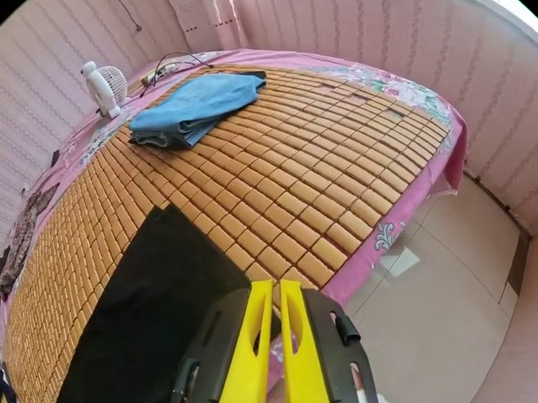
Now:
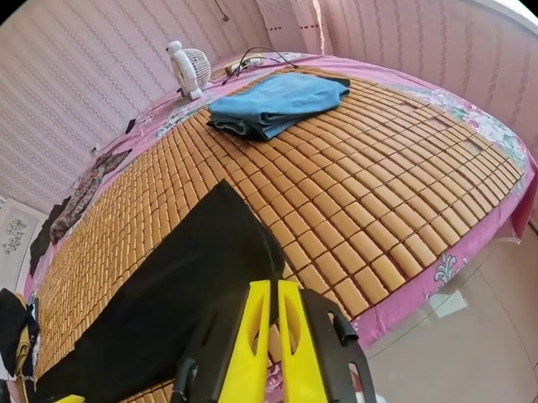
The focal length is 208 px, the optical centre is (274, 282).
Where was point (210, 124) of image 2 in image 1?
[132, 141]
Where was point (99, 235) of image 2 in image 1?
[45, 281]
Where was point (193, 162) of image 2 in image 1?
[121, 184]
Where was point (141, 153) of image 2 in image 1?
[69, 185]
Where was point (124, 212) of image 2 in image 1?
[63, 251]
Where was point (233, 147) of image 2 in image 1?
[158, 160]
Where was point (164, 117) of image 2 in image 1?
[87, 142]
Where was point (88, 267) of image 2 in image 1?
[43, 316]
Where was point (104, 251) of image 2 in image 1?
[54, 296]
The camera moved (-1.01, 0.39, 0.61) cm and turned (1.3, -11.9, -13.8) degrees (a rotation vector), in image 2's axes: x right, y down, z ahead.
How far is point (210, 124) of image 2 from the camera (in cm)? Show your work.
Same point in image 1: (132, 141)
Lens distortion: too large to triangulate
Depth ~ 44.9 cm
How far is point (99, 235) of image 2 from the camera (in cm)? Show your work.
Same point in image 1: (45, 281)
Lens distortion: too large to triangulate
Depth ~ 48.3 cm
